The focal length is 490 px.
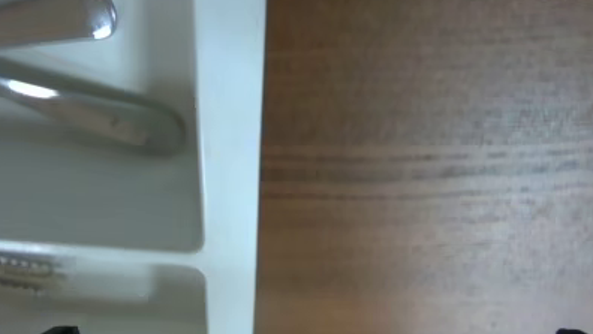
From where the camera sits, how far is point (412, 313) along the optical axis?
10.17 inches

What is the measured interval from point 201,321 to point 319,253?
0.227ft

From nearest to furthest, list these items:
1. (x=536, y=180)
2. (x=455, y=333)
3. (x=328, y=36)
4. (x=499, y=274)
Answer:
(x=328, y=36) < (x=536, y=180) < (x=499, y=274) < (x=455, y=333)

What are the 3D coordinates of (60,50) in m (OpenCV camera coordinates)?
(-0.084, -0.042, 0.176)

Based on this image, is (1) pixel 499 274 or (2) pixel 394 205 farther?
(1) pixel 499 274

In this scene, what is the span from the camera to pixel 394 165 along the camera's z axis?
20.4 cm

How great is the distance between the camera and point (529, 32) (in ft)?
0.554

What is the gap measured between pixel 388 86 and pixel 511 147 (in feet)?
0.195

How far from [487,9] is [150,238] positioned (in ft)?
0.465

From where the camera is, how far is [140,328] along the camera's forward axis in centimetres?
24.8

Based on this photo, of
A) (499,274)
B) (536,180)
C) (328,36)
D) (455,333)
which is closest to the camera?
(328,36)

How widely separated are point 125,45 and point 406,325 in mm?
200

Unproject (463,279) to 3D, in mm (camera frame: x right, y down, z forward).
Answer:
(85, 57, 242)

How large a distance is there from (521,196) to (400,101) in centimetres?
7.5

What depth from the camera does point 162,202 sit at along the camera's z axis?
0.181 meters

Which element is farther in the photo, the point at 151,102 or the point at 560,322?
the point at 560,322

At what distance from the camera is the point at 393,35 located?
172 mm

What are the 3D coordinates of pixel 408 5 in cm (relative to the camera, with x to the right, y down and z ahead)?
(3.8, -5.5, 16.6)

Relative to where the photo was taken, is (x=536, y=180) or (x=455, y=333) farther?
(x=455, y=333)

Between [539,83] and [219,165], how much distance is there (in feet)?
0.402

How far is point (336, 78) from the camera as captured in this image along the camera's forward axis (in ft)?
0.599

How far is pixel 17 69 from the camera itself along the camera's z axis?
0.180m

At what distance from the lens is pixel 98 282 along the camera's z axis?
246 millimetres
